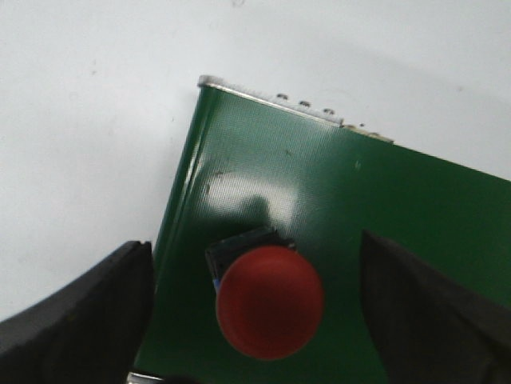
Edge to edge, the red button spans 0.035m.
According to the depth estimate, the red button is 0.130m from the camera.
